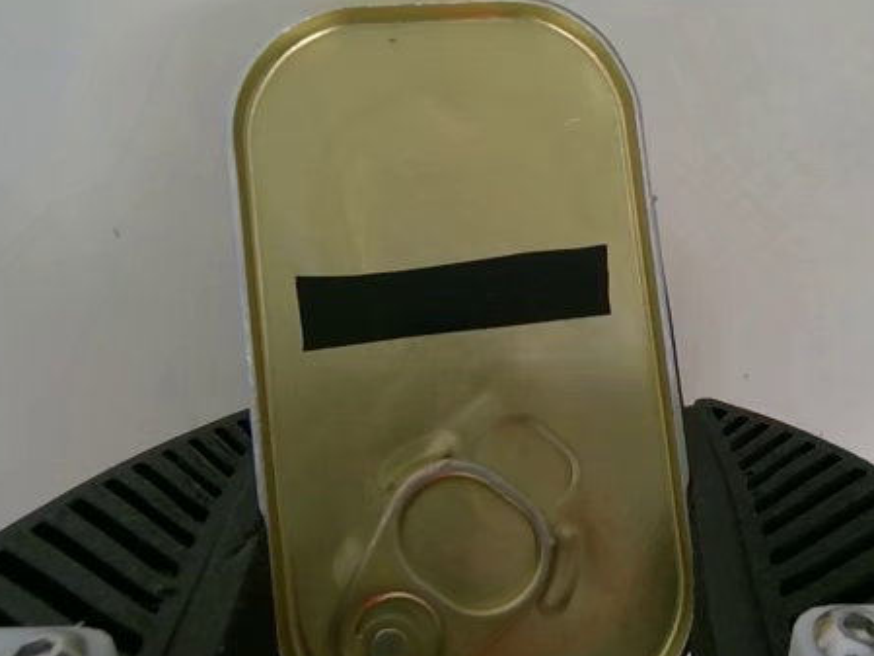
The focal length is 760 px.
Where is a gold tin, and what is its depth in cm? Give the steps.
Pixel: (473, 472)
Opposite edges: (255, 393), (669, 353)
Apparent size = √((669 − 255)² + (393 − 353)²) = 416 px
Physical size ≈ 5.6 cm
Depth = focal length × physical size / apparent size = 760 × 5.6 / 416 = 10.2 cm
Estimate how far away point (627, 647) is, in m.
0.103
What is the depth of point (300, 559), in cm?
9.7
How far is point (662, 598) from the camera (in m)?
0.104
